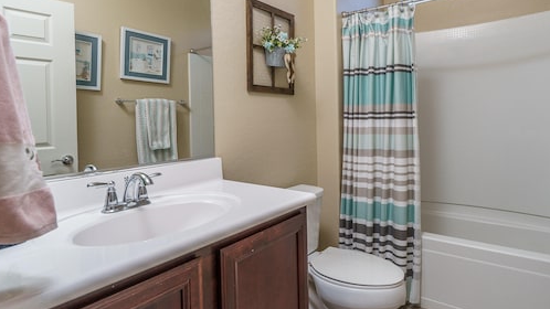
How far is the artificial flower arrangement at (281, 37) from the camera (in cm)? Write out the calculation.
Edges: (260, 37), (302, 41)
Real size ≈ 23.1 cm
Size in the image = √((302 − 260)² + (41 − 37)²) = 42 px
Focal length ≈ 290 px
Depth = focal length × real size ÷ size in the image = 290 × 23.1 ÷ 42 = 159.5 cm
